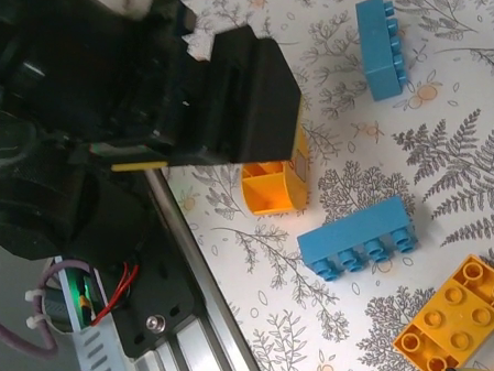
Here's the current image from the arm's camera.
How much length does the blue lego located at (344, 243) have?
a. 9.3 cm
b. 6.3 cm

b

